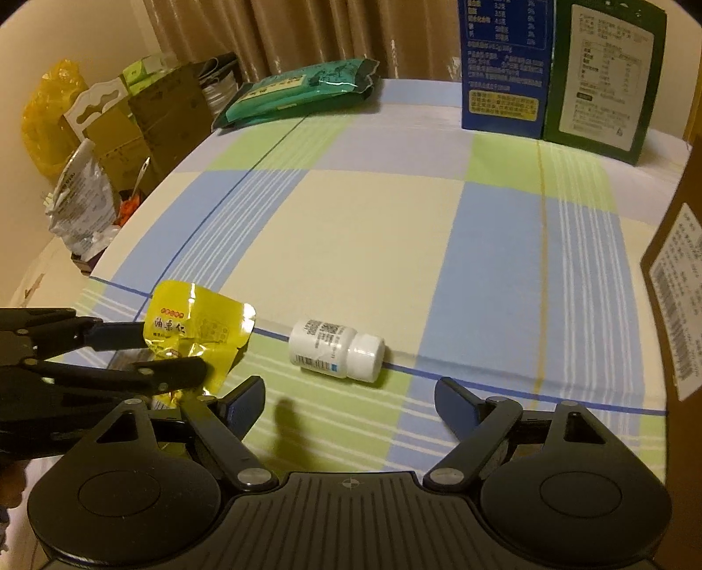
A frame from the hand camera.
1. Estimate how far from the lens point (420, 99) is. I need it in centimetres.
36
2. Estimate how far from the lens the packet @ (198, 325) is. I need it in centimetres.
19
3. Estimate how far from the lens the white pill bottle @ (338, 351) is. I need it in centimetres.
16
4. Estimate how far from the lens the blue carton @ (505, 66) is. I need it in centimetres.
23
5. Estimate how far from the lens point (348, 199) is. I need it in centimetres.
26
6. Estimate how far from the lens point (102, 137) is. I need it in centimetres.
70
